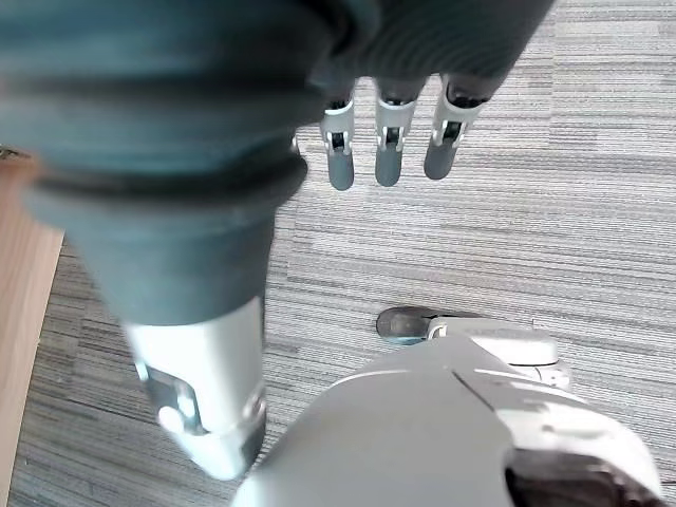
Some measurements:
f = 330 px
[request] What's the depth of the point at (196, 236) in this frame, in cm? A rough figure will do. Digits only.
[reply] 6
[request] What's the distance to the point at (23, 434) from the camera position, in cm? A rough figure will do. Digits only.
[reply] 73
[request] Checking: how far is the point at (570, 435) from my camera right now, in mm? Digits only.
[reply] 94
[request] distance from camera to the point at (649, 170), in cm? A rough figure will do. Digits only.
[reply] 53
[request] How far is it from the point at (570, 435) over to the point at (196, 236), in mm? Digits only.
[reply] 112
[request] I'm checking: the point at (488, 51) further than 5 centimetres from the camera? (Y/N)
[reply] Y.
